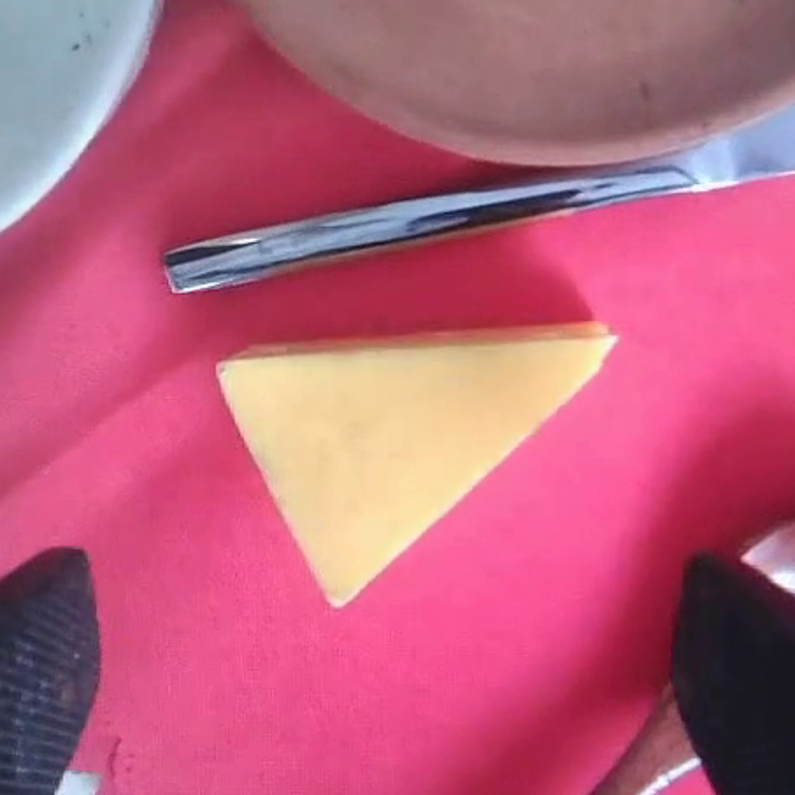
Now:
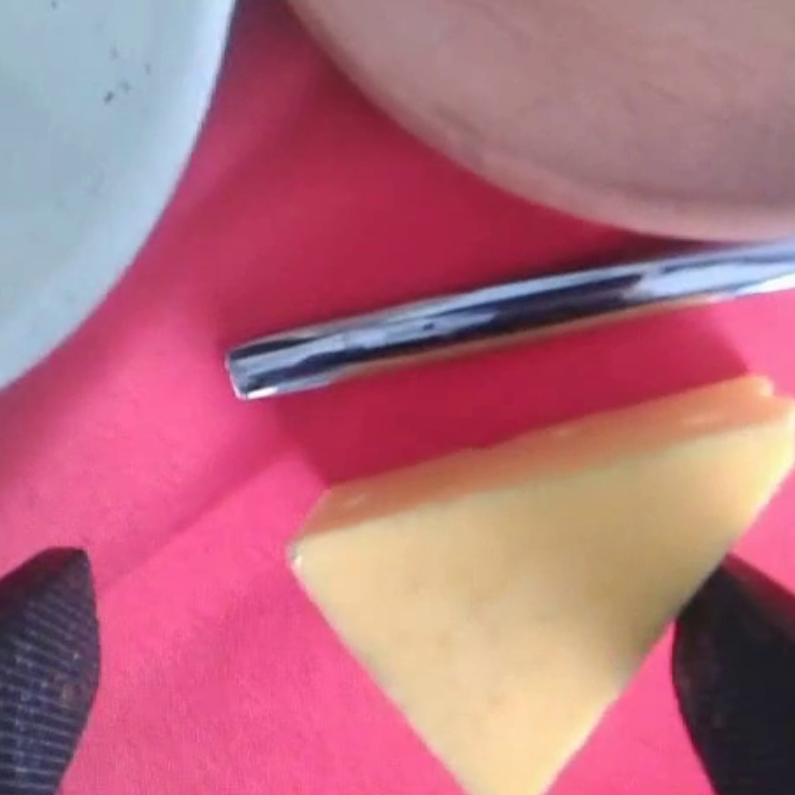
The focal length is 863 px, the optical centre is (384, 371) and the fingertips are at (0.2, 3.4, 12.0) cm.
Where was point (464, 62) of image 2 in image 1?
[349, 27]
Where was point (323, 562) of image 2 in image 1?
[246, 383]
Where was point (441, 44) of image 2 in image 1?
[332, 14]
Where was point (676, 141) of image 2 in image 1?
[502, 91]
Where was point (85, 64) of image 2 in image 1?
[55, 22]
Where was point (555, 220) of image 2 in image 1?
[421, 151]
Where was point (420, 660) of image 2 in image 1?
[302, 474]
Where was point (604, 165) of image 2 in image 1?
[449, 107]
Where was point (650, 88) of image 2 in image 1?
[486, 51]
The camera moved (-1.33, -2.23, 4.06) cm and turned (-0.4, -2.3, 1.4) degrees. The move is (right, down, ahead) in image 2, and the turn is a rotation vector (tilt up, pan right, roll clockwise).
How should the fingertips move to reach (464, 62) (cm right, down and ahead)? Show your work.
In image 1: (349, 27)
Lens distortion: small
Without the rotation = (349, 27) rotated by (0.4, 2.3, -1.4) degrees = (375, 21)
Disparity in x = 375 - 464 = -89 px
Pixels from centre = 375 - 384 = -9 px
Depth = (focal length * move right - pixels from centre * move ahead) / disparity = (863 * (-1.33) - (-9) * 4.06) / (-89) = (-1147.79 - (-36.54)) / (-89) = -1111.25 / (-89) = 12.5 cm
Right of the camera = (x - centre x) * depth / focal length = (464 - 384) * 12.5 / 863 = 1.2 cm
Down from the camera = (y - centre y) * depth / focal length = (62 - 371) * 12.5 / 863 = -4.5 cm
Offset = (right, down, depth) - fingertips = (1.2, -4.5, 12.5) - (0.2, 3.4, 12.0) = (1.0, -7.9, 0.5) cm
If I closed now, would that point be between the fingertips? no
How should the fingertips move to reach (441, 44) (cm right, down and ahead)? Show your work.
In image 1: (332, 14)
Lens distortion: small
Without the rotation = (332, 14) rotated by (0.4, 2.3, -1.4) degrees = (358, 9)
Disparity in x = 358 - 441 = -83 px
Pixels from centre = 358 - 384 = -26 px
Depth = (focal length * move right - pixels from centre * move ahead) / disparity = (863 * (-1.33) - (-26) * 4.06) / (-83) = (-1147.79 - (-105.56)) / (-83) = -1042.23 / (-83) = 12.6 cm
Right of the camera = (x - centre x) * depth / focal length = (441 - 384) * 12.6 / 863 = 0.8 cm
Down from the camera = (y - centre y) * depth / focal length = (44 - 371) * 12.6 / 863 = -4.8 cm
Offset = (right, down, depth) - fingertips = (0.8, -4.8, 12.6) - (0.2, 3.4, 12.0) = (0.6, -8.2, 0.6) cm
If I closed now, would that point be between the fingertips? no
